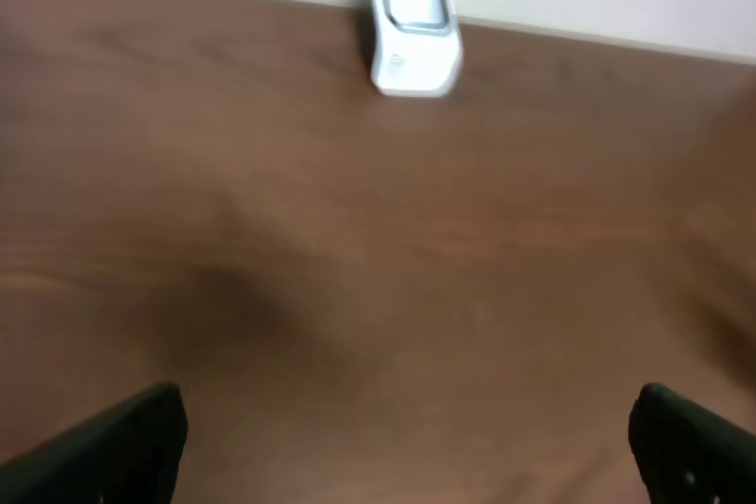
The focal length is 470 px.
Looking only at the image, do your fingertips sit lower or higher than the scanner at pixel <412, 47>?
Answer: Lower
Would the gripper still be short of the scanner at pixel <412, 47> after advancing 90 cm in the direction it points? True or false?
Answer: False
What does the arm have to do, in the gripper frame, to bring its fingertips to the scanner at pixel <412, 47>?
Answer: Right 0.8 cm, up 4.2 cm and forward 42.5 cm
